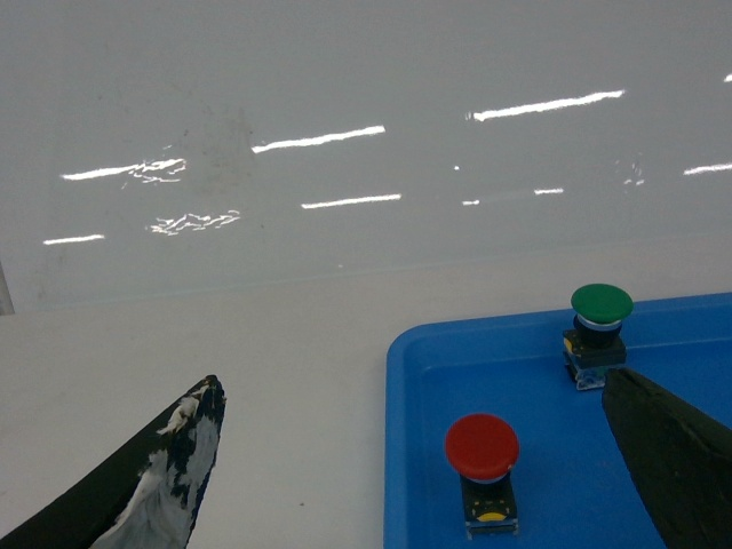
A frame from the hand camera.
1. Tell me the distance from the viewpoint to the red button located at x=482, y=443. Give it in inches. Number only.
9
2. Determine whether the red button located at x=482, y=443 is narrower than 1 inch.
no
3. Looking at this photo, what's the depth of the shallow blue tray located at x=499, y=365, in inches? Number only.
15
